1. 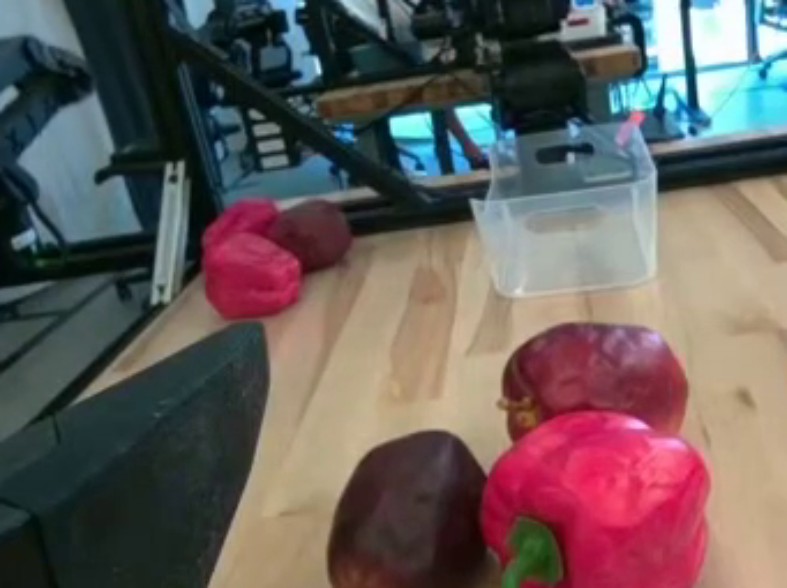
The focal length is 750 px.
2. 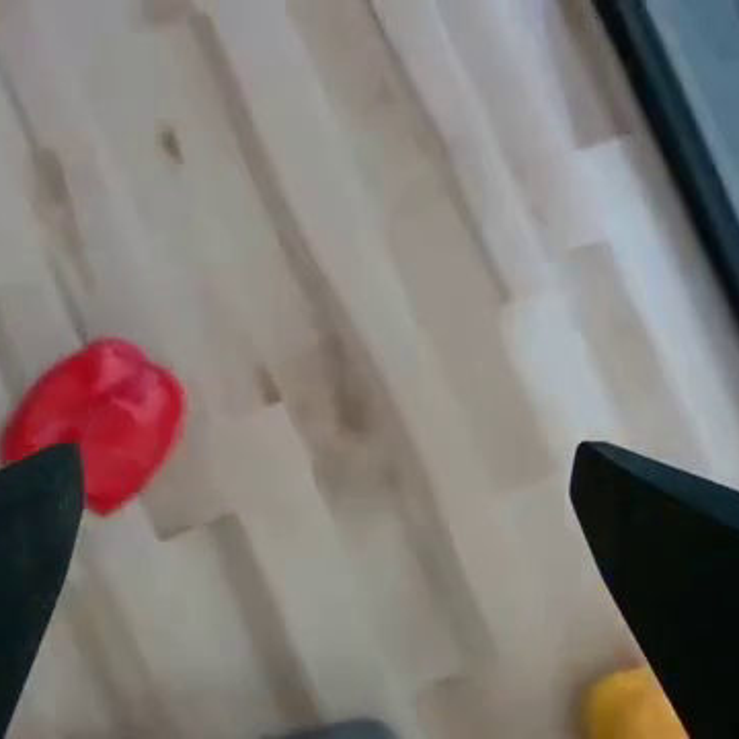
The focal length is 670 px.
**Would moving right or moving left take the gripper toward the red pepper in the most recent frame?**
left

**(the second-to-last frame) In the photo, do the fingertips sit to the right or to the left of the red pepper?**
left

